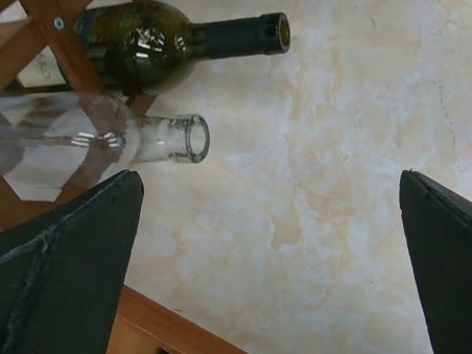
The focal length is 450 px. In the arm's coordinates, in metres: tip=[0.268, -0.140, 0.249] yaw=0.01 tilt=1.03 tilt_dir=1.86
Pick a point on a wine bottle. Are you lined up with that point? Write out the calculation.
Wine bottle: pixel (145, 45)
Where the gripper would land if it went straight down: (390, 177)
Error right in the image ≈ -0.158 m
Error up in the image ≈ 0.098 m
Image right, in the arm's axes = (cos(yaw), sin(yaw)) = (cos(0.01), sin(0.01)) = (1.000, 0.010)
Image up, in the arm's axes = (-sin(yaw), cos(yaw)) = (-0.010, 1.000)
Move = error right × image right + error up × image up = -0.158 × (1.000, 0.010) + 0.098 × (-0.010, 1.000) = (-0.159, 0.096) m
New position = tip + move = (0.268, -0.140) + (-0.159, 0.096) = (0.109, -0.044) m
Distance to move = √((-0.159)² + 0.096²) = 0.186 m
Lined up (within 0.02 m)? 0.186 ≥ 0.02, so no
